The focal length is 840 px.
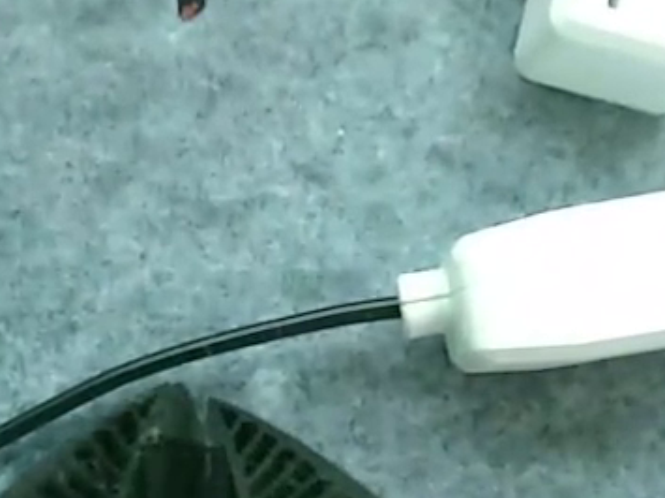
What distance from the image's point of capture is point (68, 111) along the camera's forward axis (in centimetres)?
14.5

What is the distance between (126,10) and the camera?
14.9 cm

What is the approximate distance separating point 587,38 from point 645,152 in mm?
26

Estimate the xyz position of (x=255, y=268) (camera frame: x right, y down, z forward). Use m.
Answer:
(-0.013, 0.003, 0.142)

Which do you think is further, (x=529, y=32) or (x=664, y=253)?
(x=529, y=32)

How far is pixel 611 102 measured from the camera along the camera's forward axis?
0.494 ft

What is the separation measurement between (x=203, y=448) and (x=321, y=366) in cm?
3.6

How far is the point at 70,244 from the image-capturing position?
141 millimetres

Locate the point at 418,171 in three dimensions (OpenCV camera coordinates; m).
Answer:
(0.015, -0.013, 0.148)

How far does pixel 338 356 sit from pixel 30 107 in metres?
0.07

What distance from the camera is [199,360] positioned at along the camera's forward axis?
13.9cm

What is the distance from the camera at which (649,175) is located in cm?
15.0

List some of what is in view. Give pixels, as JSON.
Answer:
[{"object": "black cable", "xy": [113, 377]}]

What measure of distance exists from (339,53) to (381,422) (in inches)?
2.54

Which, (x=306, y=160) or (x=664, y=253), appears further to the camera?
(x=306, y=160)

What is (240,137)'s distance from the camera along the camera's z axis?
0.15 metres

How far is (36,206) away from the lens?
0.14 metres
